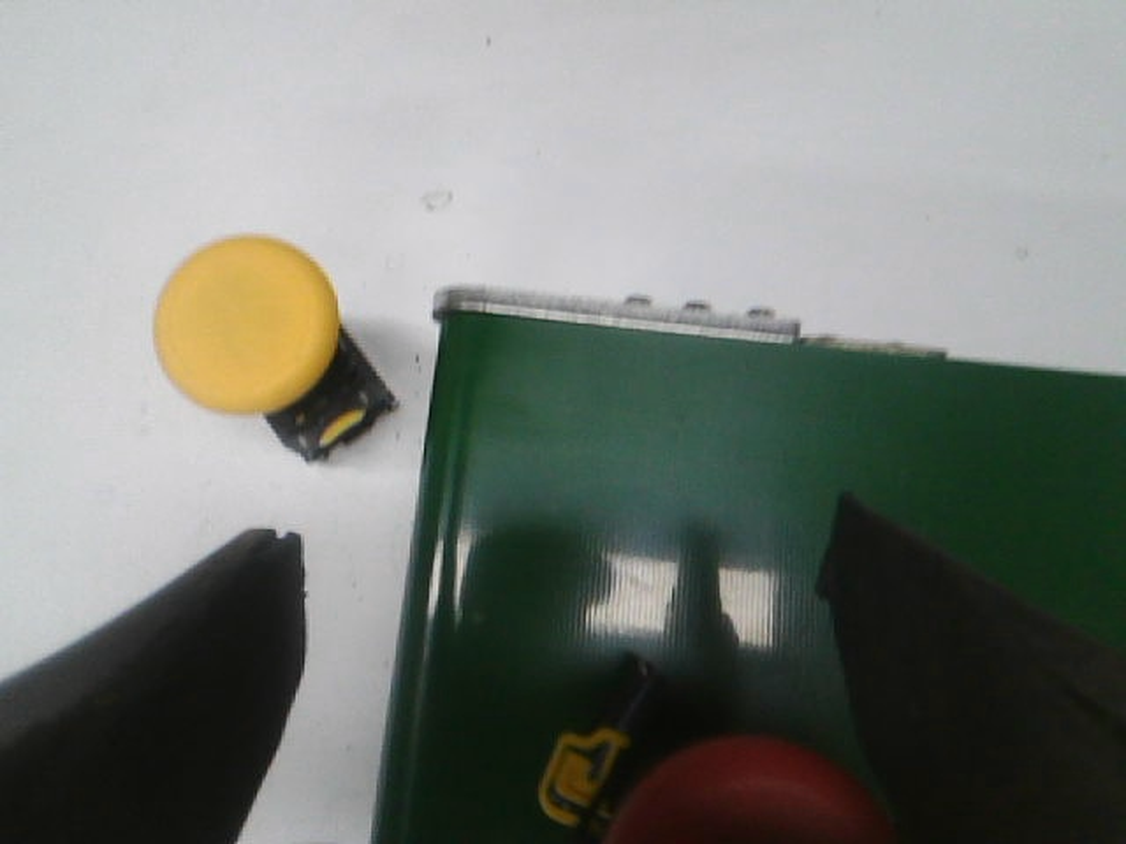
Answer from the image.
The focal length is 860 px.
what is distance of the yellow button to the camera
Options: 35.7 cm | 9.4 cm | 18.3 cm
18.3 cm
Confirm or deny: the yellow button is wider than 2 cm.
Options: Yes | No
Yes
